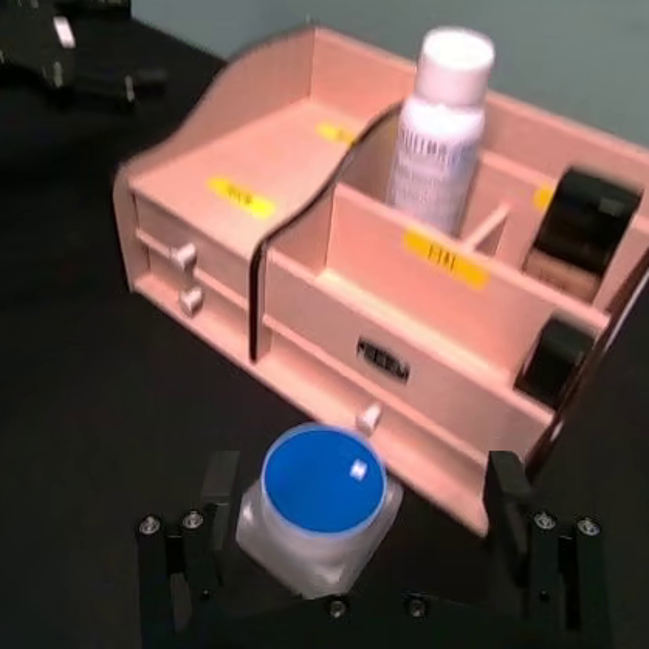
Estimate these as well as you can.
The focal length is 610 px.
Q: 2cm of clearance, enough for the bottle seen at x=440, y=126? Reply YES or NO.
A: NO.
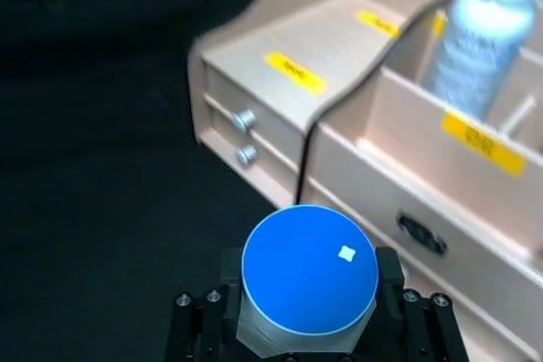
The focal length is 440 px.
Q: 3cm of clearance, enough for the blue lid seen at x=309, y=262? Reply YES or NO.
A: NO.
